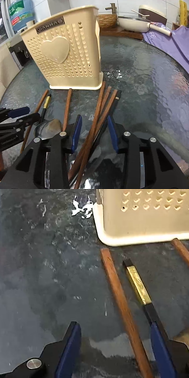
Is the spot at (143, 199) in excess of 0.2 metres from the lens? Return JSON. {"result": false}
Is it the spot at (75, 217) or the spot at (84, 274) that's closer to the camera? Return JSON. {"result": "spot at (84, 274)"}
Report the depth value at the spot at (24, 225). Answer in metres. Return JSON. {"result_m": 0.191}
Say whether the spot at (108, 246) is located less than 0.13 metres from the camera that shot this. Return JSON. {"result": false}
